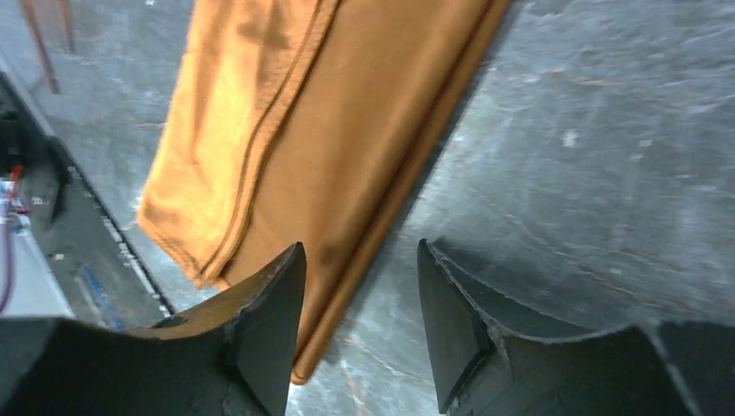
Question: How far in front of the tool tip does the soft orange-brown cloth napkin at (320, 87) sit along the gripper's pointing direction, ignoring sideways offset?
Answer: 66 mm

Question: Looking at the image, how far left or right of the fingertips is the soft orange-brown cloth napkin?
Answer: 19 mm to the left

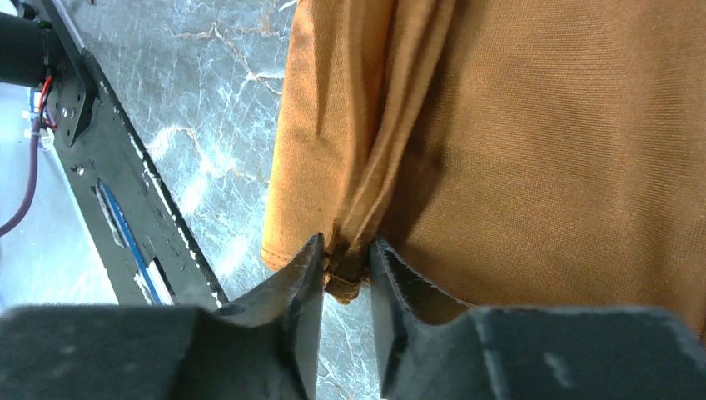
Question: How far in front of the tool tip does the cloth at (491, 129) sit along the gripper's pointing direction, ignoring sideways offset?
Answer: 15 mm

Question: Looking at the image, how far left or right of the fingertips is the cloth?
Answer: 50 mm to the right

